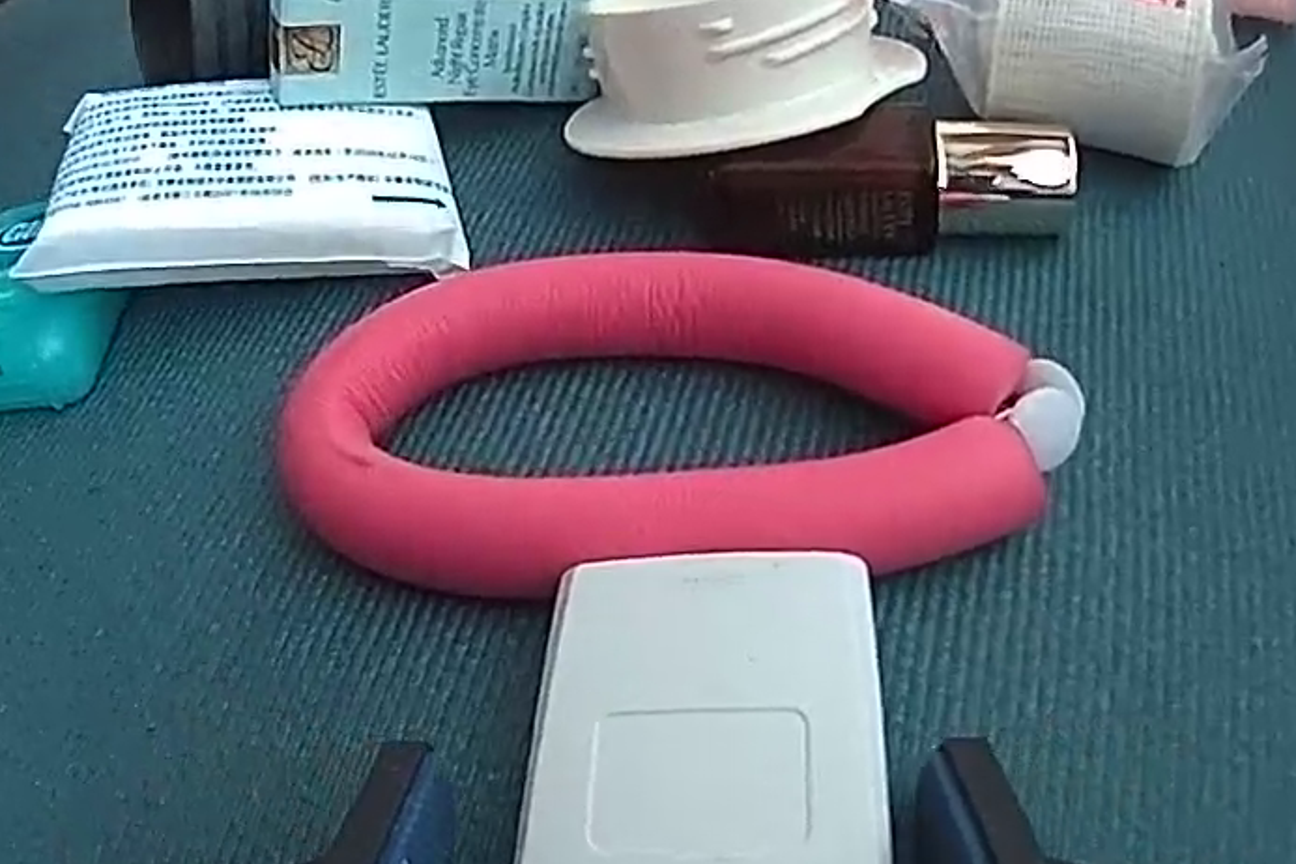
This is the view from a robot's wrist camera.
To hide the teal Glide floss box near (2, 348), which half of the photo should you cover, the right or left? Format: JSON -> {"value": "left"}
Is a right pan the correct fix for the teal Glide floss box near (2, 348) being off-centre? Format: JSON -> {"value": "no"}
